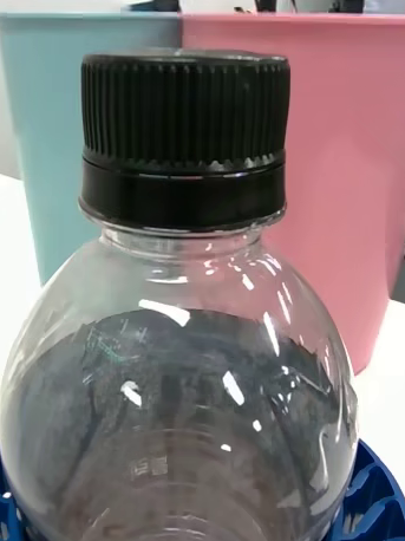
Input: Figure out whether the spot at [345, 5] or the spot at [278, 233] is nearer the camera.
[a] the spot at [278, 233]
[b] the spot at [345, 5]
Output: [a]
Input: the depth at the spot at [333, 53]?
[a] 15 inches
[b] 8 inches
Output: [b]
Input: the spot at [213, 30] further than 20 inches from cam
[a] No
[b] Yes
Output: [a]
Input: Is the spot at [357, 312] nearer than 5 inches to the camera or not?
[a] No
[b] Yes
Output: [a]
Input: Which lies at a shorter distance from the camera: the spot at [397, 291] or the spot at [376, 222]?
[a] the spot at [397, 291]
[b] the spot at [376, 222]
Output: [b]
